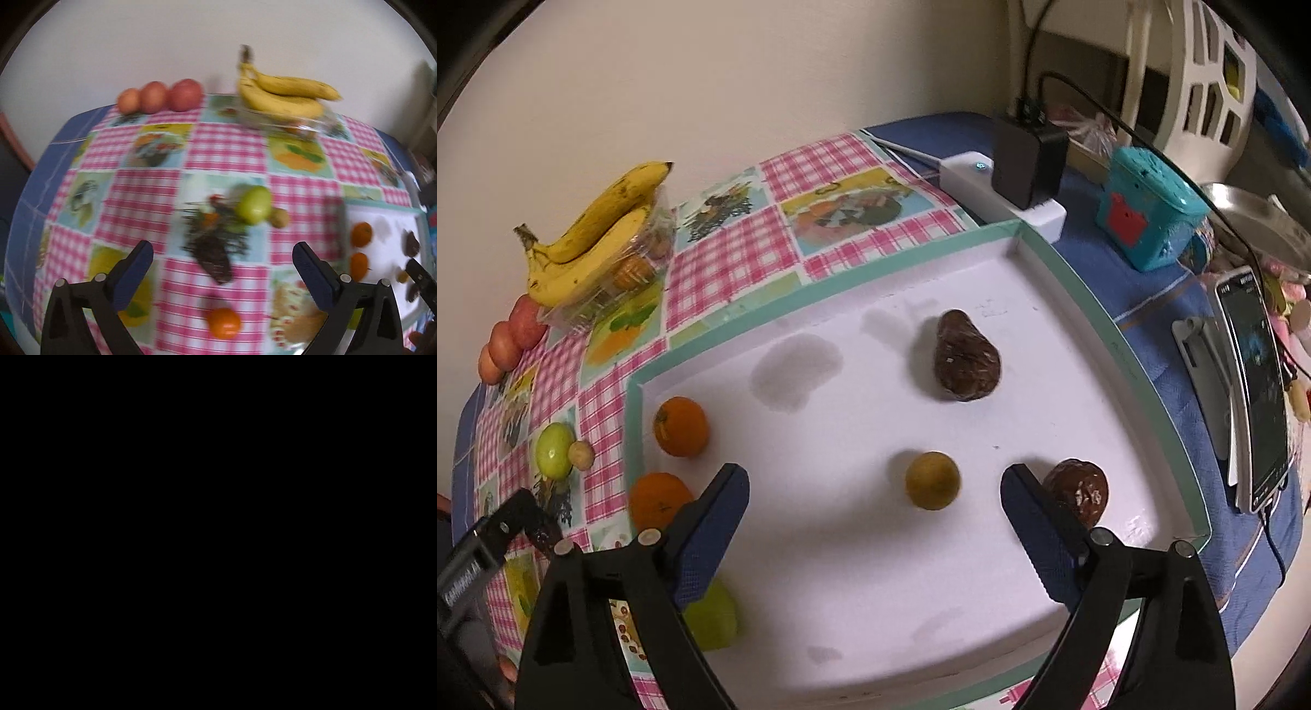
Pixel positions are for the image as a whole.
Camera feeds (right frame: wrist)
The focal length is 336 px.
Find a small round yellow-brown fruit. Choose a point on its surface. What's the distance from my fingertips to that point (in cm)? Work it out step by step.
Where the fingertips would meet: pixel (875, 467), depth ≈ 12.9 cm
Small round yellow-brown fruit: pixel (933, 481), depth ≈ 13.7 cm
Forward = object depth - fingertip depth = 13.7 - 12.9 = 0.8 cm
Right of the fingertips ≈ 2.5 cm
Down from the fingertips ≈ 0.9 cm
Distance = sqrt(forward^2 + right^2 + down^2) = sqrt(0.8^2 + 2.5^2 + 0.9^2) = 2.8 cm
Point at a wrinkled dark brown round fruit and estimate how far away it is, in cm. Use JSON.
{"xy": [1078, 493], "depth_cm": 11.5}
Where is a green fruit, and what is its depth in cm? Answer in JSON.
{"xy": [713, 621], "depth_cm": 11.2}
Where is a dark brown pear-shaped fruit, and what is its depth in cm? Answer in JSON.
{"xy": [965, 356], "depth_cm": 15.1}
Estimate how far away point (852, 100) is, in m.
0.322
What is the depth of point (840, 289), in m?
0.195
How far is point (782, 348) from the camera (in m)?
0.203
